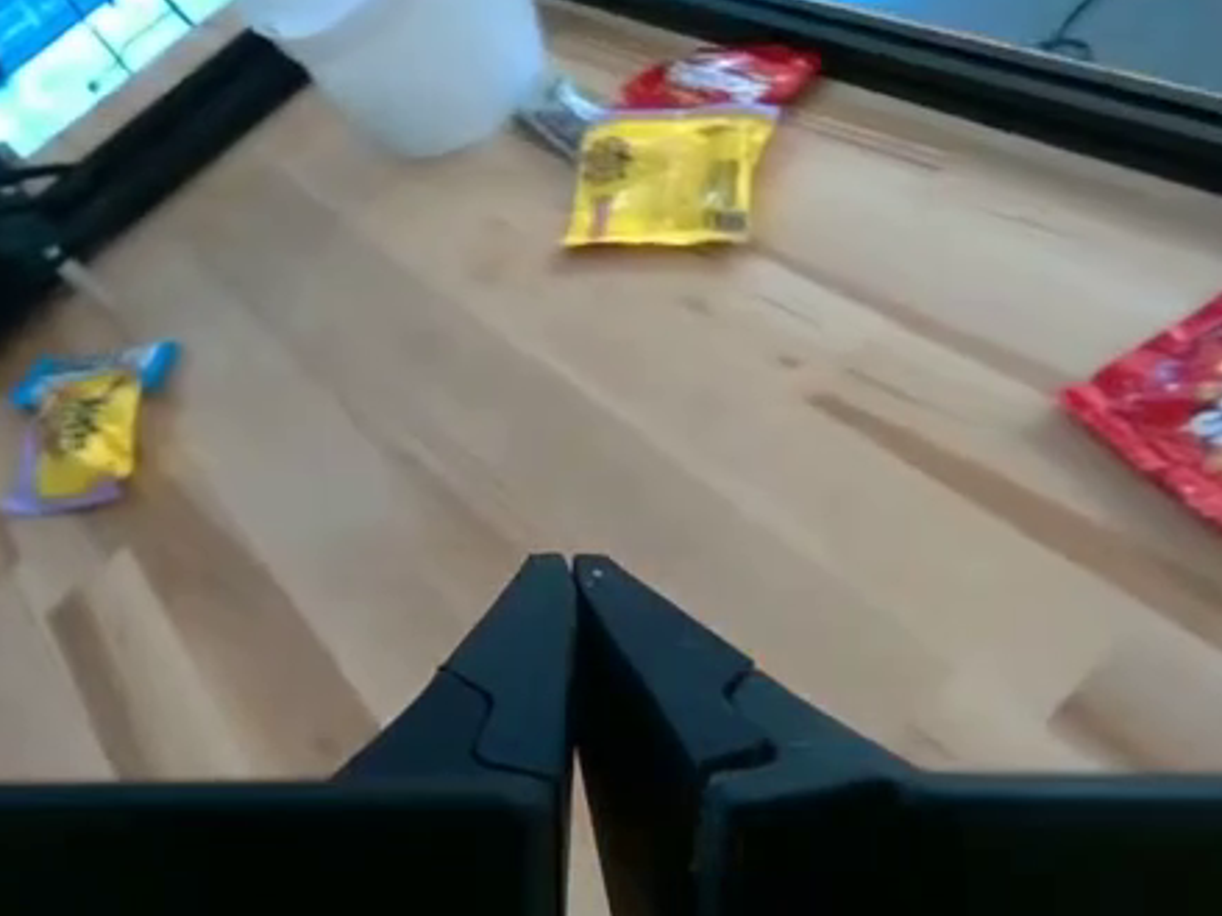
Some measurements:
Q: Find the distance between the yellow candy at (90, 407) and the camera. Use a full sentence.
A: The depth of the yellow candy at (90, 407) is 16.5 in.
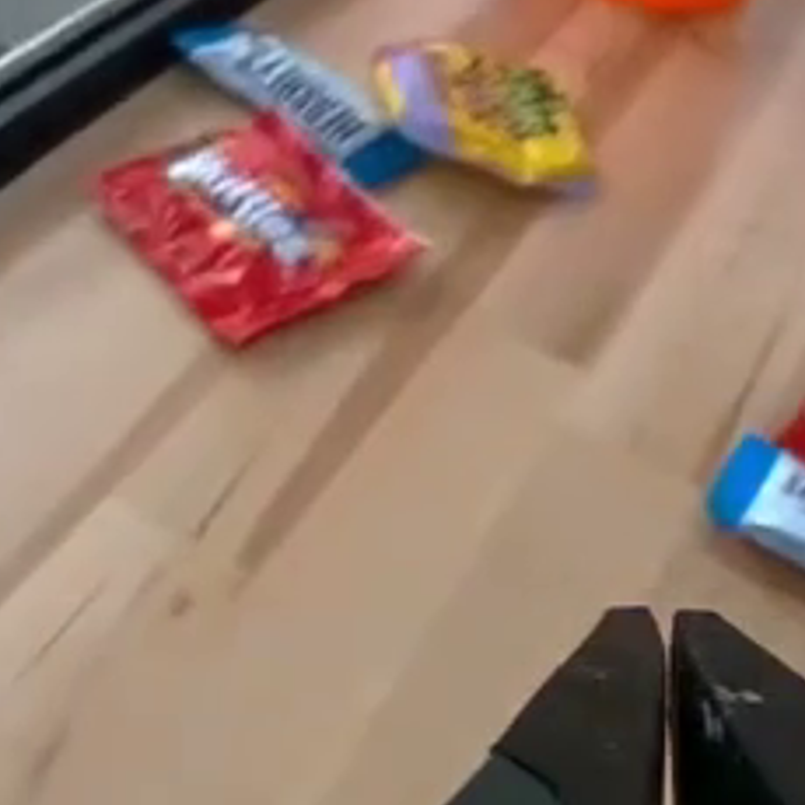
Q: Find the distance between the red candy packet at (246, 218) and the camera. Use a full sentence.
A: The depth of the red candy packet at (246, 218) is 13.5 in.
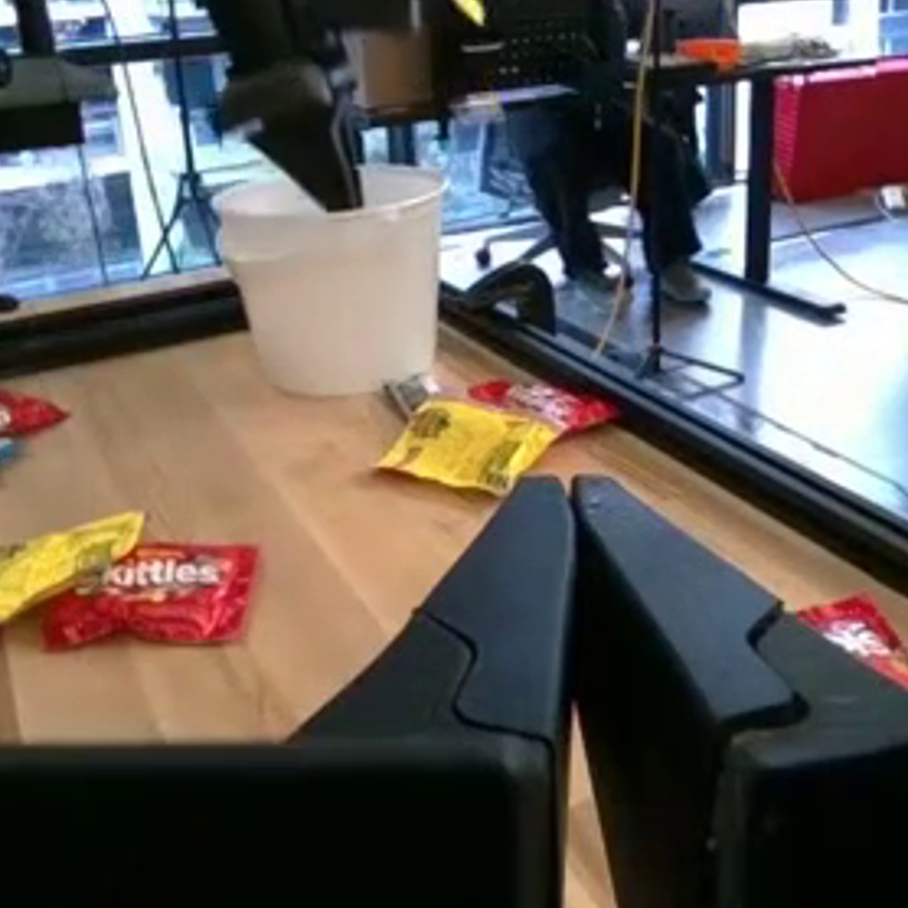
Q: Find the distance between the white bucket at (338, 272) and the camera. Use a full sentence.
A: The depth of the white bucket at (338, 272) is 23.9 in.
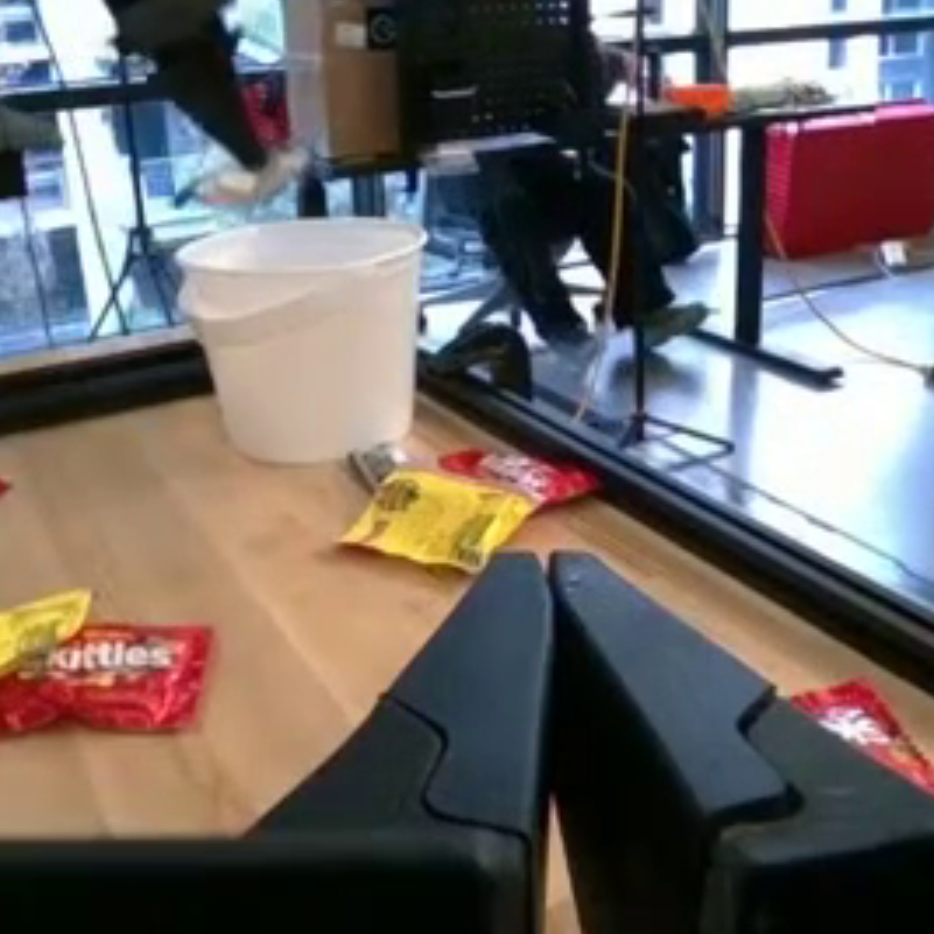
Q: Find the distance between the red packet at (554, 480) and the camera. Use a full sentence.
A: The depth of the red packet at (554, 480) is 22.7 in.
